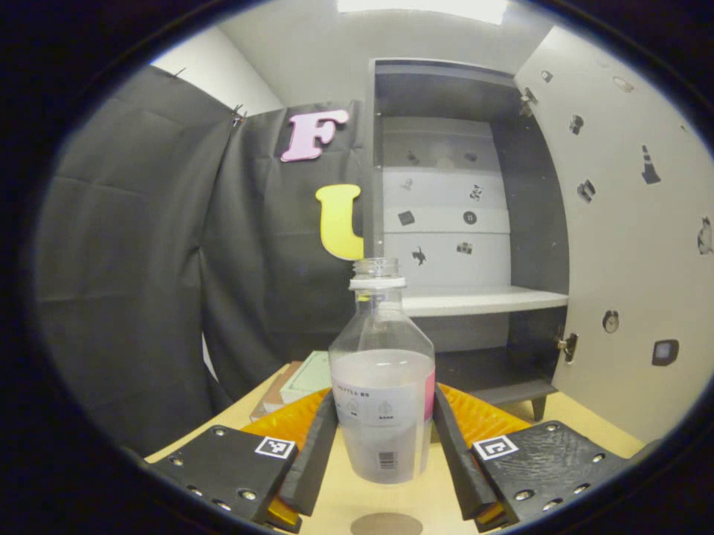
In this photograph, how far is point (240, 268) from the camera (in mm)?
893

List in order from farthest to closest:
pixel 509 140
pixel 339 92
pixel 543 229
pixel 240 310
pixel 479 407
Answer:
pixel 339 92 > pixel 240 310 > pixel 509 140 > pixel 543 229 > pixel 479 407

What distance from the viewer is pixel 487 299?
38.7 cm

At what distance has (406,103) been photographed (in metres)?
0.553

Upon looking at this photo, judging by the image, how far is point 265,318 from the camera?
902 millimetres

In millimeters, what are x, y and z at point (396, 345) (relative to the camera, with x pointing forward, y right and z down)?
(106, 18, 42)

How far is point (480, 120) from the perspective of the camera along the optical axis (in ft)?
1.956

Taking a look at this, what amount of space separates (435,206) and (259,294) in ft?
2.428

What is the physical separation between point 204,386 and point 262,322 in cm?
46.4

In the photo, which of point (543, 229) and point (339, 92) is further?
point (339, 92)

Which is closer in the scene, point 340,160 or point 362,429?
point 362,429

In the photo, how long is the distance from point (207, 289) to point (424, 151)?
1033 millimetres

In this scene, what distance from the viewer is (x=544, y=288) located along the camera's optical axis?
405 mm

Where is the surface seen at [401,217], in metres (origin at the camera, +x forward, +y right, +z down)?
(0.652, 0.126, -0.163)

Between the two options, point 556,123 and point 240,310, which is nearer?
point 556,123

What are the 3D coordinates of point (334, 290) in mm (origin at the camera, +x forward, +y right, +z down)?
(862, -84, 94)

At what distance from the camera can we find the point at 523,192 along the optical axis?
1.585ft

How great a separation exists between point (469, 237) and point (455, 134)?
414 mm

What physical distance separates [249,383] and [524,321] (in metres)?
1.145

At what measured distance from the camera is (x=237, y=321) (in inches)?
35.38

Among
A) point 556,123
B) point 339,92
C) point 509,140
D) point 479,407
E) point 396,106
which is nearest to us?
point 479,407

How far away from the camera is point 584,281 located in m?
0.261

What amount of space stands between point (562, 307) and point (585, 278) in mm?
94
